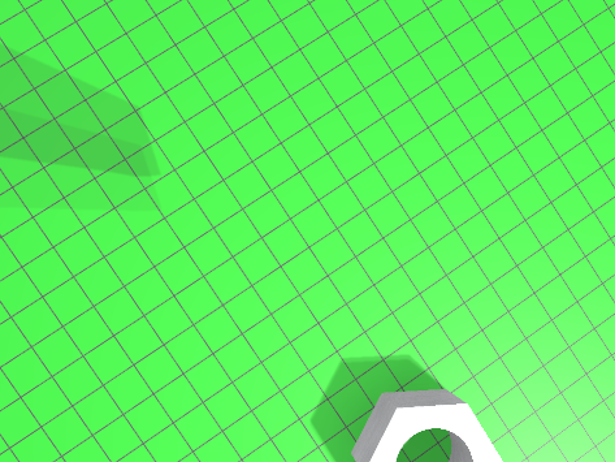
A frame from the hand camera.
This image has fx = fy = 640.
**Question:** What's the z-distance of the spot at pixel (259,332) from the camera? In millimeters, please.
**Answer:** Its depth is about 210 mm.

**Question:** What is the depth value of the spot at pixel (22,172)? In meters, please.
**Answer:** It's 0.202 m away.

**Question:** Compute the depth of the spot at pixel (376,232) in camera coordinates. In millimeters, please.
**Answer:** 215 mm, roughly.

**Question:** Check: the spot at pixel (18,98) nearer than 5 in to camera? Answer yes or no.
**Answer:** No.

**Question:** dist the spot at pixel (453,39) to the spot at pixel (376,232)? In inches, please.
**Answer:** ~2.8 in

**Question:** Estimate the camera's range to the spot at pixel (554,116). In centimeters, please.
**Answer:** It's about 22.3 cm away.

